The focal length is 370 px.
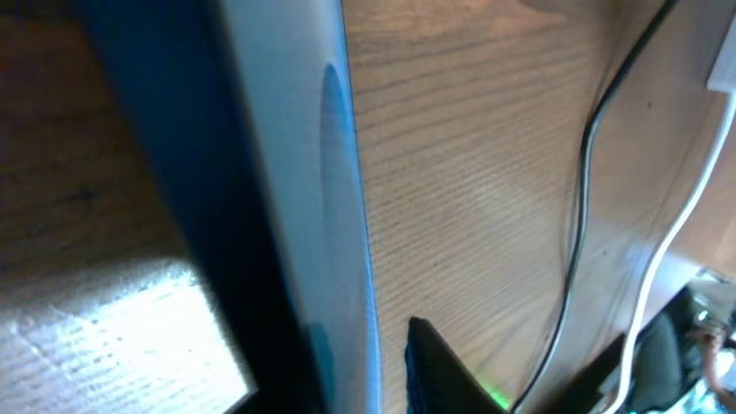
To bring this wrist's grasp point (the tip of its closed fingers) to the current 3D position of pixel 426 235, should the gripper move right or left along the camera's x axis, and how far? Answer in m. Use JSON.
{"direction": "right", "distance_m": 0.023}

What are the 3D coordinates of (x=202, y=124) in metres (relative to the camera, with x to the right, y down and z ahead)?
(-0.034, -0.017, 0.076)

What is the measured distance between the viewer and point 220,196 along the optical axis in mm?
84

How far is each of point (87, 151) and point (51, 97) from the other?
0.035 feet

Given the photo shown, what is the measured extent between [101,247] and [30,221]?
1.3 cm

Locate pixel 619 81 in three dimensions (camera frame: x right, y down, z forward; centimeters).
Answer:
(12.8, -6.5, 19.0)

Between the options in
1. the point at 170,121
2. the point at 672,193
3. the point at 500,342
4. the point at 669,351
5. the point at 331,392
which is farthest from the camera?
the point at 669,351

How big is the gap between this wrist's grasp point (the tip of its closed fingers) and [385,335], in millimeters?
66

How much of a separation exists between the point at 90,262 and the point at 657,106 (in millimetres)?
298

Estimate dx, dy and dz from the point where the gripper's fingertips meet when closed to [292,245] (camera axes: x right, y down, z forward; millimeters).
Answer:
(-19, -24, 2)

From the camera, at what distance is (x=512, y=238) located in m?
0.190

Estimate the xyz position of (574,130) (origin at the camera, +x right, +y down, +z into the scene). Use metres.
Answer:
(0.100, -0.038, 0.183)

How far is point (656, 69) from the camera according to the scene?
21.1 cm

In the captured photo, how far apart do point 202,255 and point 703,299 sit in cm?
219.0

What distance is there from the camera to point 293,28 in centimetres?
8.0

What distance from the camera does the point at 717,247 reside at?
668 mm

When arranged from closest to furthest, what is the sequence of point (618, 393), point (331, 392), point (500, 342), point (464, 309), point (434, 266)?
point (331, 392), point (434, 266), point (464, 309), point (500, 342), point (618, 393)

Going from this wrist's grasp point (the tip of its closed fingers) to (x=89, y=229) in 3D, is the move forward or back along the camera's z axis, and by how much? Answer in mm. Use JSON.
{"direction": "back", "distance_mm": 18}

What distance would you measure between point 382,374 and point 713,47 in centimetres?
30.3

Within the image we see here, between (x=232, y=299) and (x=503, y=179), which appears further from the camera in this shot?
(x=503, y=179)

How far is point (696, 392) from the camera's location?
1.464 meters

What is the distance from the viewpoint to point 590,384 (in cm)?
42.5

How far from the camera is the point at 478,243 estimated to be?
17.2 cm

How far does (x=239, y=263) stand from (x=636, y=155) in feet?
0.871

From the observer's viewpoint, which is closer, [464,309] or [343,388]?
[343,388]

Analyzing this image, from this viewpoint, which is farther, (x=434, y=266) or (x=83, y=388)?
(x=434, y=266)

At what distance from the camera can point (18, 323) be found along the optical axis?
7.6 cm
